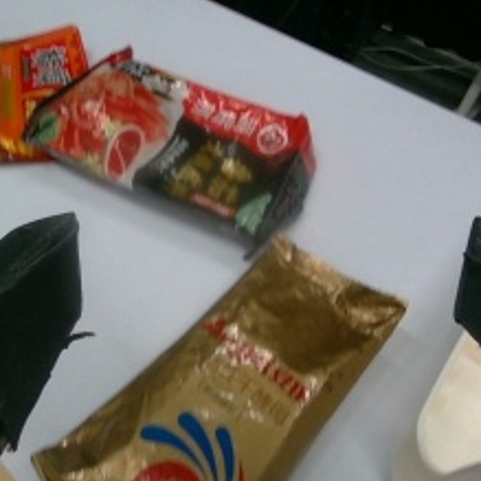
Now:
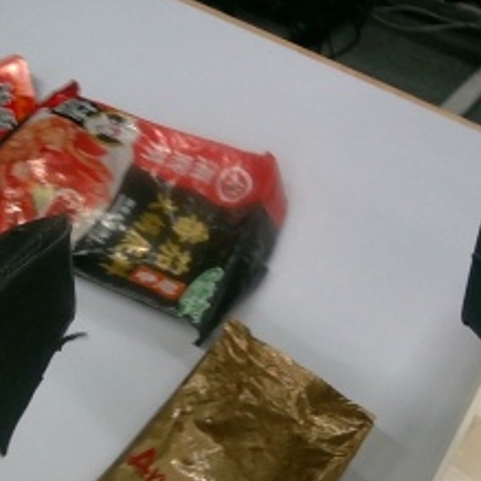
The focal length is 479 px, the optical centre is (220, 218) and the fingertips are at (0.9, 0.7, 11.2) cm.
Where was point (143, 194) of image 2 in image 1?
[194, 139]
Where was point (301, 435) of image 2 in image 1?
[343, 322]
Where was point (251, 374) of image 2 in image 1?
[297, 277]
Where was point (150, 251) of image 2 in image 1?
[203, 183]
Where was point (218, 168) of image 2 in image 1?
[258, 124]
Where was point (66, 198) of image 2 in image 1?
[132, 132]
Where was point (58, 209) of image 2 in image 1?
[125, 140]
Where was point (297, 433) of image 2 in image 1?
[339, 320]
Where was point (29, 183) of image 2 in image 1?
[99, 118]
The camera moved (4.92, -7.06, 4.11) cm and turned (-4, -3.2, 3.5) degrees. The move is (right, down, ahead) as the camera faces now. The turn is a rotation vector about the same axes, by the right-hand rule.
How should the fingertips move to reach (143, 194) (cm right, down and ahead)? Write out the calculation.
Match in image 1: (194, 139)
Lens distortion: small
Without the rotation = (194, 139) rotated by (4, 3.2, -3.5) degrees = (215, 105)
Parallax in y = 105 - 194 = -89 px
Pixels from centre = 105 - 218 = -113 px
Depth = (focal length · move down - pixels from centre · move ahead) / parallax = (479 · (-7.06) - (-113) · 4.11) / (-89) = (-3381.74 - (-464.43)) / (-89) = -2917.31 / (-89) = 32.8 cm
Right of the camera = (x - centre x) · depth / focal length = (143 - 220) · 32.8 / 479 = -5.3 cm
Down from the camera = (y - centre y) · depth / focal length = (194 - 218) · 32.8 / 479 = -1.6 cm
From the fingertips = (right, down, depth) - fingertips = (-5.3, -1.6, 32.8) - (0.9, 0.7, 11.2) = (-6.2, -2.3, 21.6) cm
Between the fingers? no
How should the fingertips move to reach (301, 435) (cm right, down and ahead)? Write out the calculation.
Match in image 1: (343, 322)
Lens distortion: small
Without the rotation = (343, 322) rotated by (4, 3.2, -3.5) degrees = (375, 280)
Parallax in y = 280 - 435 = -155 px
Pixels from centre = 280 - 218 = 62 px
Depth = (focal length · move down - pixels from centre · move ahead) / parallax = (479 · (-7.06) - 62 · 4.11) / (-155) = (-3381.74 - 254.82) / (-155) = -3636.56 / (-155) = 23.5 cm
Right of the camera = (x - centre x) · depth / focal length = (301 - 220) · 23.5 / 479 = 4.0 cm
Down from the camera = (y - centre y) · depth / focal length = (435 - 218) · 23.5 / 479 = 10.6 cm
From the fingertips = (right, down, depth) - fingertips = (4.0, 10.6, 23.5) - (0.9, 0.7, 11.2) = (3.1, 9.9, 12.3) cm
Between the fingers? no
